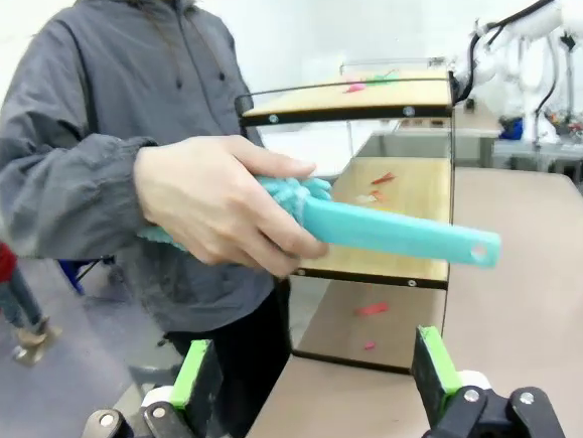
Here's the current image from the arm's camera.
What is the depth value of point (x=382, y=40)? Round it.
About 308 cm.
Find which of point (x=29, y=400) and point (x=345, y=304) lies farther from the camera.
Point (x=29, y=400), by depth.
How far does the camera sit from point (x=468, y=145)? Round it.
Depth: 222 cm.
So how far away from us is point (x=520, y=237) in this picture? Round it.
The camera is 66 cm from point (x=520, y=237).
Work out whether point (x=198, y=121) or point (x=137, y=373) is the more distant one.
Point (x=137, y=373) is the farther one.
